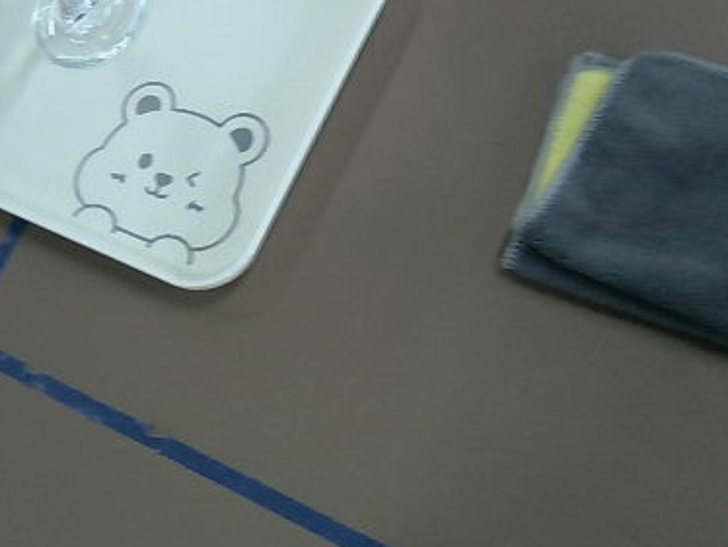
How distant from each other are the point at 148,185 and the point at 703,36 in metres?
0.298

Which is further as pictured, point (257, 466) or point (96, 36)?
point (96, 36)

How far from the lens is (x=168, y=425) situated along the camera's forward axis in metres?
0.443

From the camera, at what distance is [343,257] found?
0.455 meters

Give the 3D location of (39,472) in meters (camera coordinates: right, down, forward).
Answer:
(-0.163, 0.100, 0.448)

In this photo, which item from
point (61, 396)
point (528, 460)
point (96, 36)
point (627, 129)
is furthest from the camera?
point (96, 36)

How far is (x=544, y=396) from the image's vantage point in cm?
41.0

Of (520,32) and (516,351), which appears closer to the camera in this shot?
(516,351)

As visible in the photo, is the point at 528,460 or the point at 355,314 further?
the point at 355,314

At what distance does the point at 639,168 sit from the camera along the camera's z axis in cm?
42.3

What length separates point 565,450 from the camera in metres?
0.400

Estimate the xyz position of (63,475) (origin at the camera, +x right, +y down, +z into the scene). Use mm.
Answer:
(-150, 101, 445)

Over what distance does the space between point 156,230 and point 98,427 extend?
4.23 inches

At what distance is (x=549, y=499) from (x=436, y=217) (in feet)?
0.482

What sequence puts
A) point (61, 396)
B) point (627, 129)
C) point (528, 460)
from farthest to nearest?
point (61, 396), point (627, 129), point (528, 460)

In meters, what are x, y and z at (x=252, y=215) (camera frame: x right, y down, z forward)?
(-0.059, -0.031, 0.472)

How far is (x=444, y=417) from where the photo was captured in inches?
16.38

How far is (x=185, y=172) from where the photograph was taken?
19.28 inches

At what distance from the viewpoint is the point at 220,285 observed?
463 millimetres

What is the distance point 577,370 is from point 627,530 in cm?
7.3

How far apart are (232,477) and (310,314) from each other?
8.8cm

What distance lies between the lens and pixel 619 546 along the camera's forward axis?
0.382 m

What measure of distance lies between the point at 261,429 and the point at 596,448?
15.6 cm
